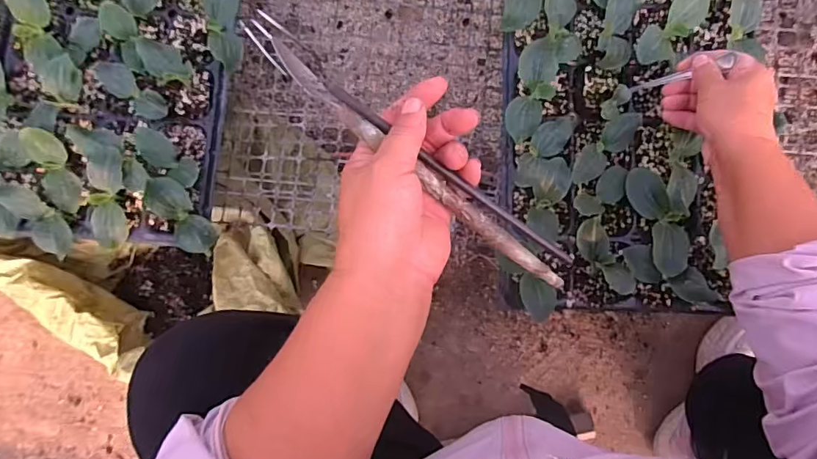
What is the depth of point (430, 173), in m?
0.297
